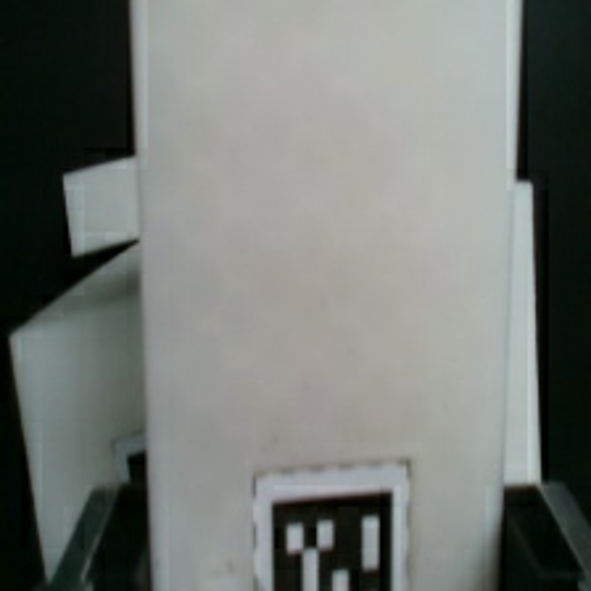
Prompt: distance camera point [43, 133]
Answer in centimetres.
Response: 21.4 centimeters

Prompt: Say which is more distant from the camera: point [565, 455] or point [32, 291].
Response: point [565, 455]

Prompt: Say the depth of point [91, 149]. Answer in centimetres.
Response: 21.5 centimeters

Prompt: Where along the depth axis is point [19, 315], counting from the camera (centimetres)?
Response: 21.7 centimeters

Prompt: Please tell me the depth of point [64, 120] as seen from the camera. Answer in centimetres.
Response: 21.5 centimeters

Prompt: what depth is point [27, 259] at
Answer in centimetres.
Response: 21.6 centimeters

